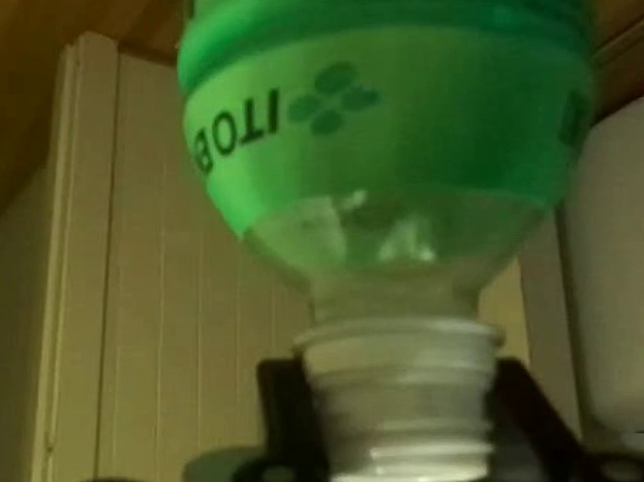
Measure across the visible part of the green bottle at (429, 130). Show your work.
True span ≈ 5.9 cm
Opposite edges: (183, 130), (586, 130)
Span in the image = 586 − 183 = 403 px
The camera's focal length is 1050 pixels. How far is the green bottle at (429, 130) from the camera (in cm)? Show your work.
Distance = focal length × true span / span in the image = 1050 × 5.9 / 403 = 15.4 cm
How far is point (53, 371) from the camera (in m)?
1.608
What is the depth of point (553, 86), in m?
0.146
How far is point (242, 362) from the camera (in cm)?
177.7
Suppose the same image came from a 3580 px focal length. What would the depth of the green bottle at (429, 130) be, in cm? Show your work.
Distance = focal length × true span / span in the image = 3580 × 5.9 / 403 = 52.4 cm
